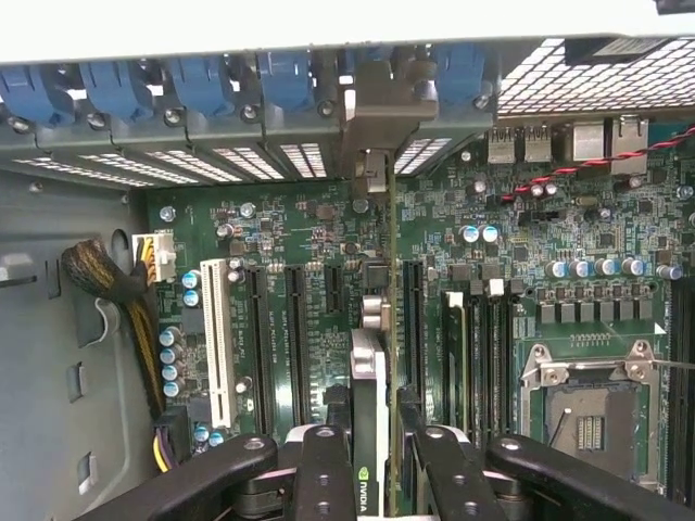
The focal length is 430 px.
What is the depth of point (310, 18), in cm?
7.1
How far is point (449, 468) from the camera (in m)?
0.086
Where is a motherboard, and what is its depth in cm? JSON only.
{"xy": [532, 308], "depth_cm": 22.7}
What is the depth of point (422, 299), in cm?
22.2
